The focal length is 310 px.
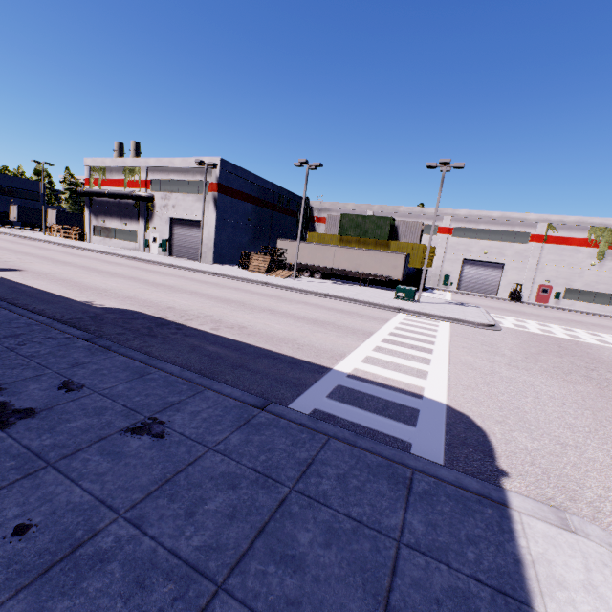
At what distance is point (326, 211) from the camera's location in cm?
5031

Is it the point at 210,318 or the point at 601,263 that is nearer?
the point at 210,318

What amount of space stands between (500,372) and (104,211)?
4720 centimetres

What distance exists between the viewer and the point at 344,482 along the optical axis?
12.6 ft

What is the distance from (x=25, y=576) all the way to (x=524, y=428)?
7859mm

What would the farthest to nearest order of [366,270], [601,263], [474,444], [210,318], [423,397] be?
[601,263] → [366,270] → [210,318] → [423,397] → [474,444]

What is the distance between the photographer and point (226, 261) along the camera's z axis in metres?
35.6

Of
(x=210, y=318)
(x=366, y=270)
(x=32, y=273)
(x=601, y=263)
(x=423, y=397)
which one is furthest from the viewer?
(x=601, y=263)

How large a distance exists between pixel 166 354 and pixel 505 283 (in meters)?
44.9

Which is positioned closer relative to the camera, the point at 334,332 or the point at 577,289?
the point at 334,332

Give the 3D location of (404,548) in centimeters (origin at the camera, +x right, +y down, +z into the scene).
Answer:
(98, 242, 306)

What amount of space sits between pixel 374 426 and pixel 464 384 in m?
4.09

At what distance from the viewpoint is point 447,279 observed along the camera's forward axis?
143 ft

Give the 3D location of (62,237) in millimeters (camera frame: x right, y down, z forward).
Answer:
(-34074, -9573, 42844)

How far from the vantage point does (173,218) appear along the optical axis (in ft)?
118

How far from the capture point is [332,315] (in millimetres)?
15539

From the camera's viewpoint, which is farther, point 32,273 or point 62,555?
point 32,273

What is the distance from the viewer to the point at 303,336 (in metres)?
11.1

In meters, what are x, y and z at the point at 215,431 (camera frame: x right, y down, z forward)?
(-1.33, 1.85, 4.51)

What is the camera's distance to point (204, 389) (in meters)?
5.71

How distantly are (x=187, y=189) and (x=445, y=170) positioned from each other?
86.7ft

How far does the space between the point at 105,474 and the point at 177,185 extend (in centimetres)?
3700

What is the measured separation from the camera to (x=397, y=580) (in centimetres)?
274
